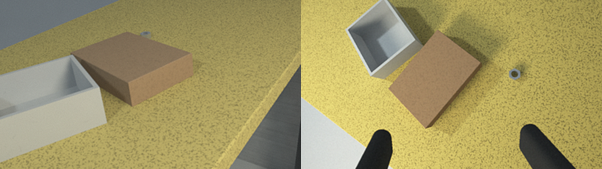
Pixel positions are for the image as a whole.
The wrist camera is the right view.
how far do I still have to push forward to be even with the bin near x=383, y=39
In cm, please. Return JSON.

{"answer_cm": 37.0}

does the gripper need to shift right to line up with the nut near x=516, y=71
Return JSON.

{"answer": true}

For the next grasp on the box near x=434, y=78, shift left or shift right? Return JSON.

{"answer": "left"}

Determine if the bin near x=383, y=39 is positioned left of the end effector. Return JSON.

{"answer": true}

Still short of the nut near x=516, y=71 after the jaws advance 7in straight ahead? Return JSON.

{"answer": true}

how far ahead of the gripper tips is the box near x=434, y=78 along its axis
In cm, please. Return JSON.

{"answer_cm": 25.3}

